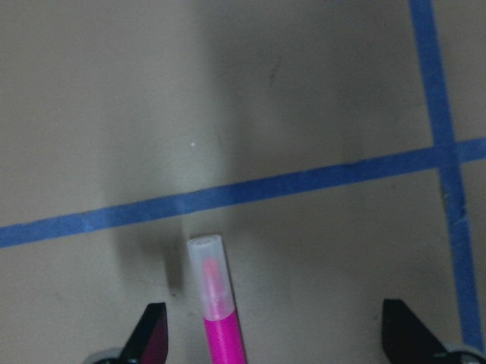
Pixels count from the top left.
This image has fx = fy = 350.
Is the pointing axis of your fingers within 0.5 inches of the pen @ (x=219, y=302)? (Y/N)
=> N
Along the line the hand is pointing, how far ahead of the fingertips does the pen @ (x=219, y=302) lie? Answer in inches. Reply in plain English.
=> The approach depth from the fingertips to the pen @ (x=219, y=302) is about 0.2 inches.
